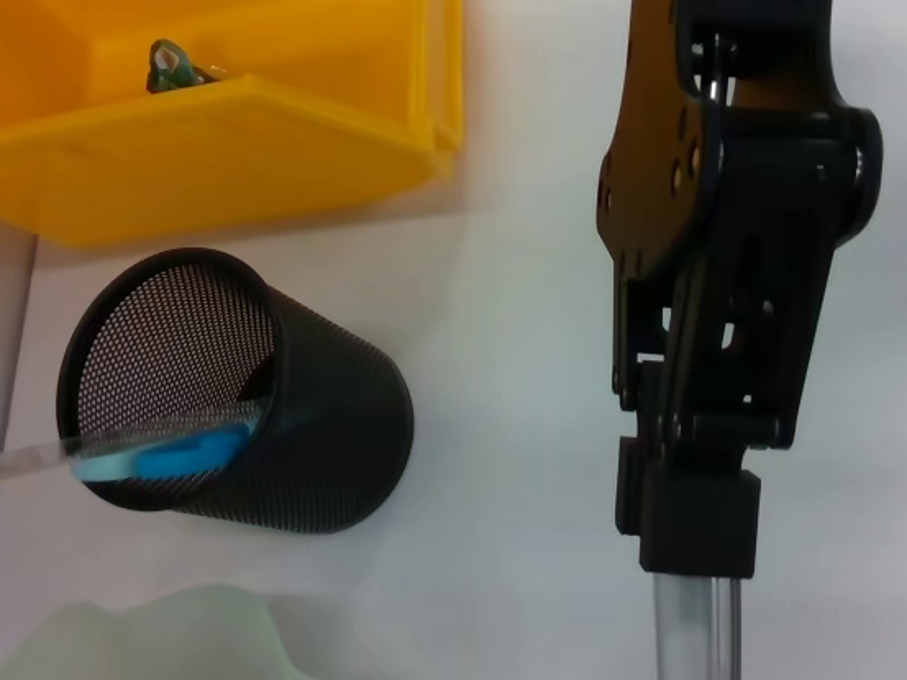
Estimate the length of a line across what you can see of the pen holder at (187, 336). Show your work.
Real span ≈ 12.6 cm
Edges: (63, 364), (410, 412)
Apparent span = √((410 − 63)² + (412 − 364)²) = 350 px
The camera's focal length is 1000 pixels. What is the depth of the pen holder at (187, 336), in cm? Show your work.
Distance = focal length × real span ÷ apparent span = 1000 × 12.6 ÷ 350 = 36.0 cm
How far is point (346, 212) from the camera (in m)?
0.431
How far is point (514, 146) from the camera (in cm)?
41.1
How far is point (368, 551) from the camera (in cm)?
38.1
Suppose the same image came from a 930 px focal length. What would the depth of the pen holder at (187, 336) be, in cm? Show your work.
Distance = focal length × real span ÷ apparent span = 930 × 12.6 ÷ 350 = 33.5 cm
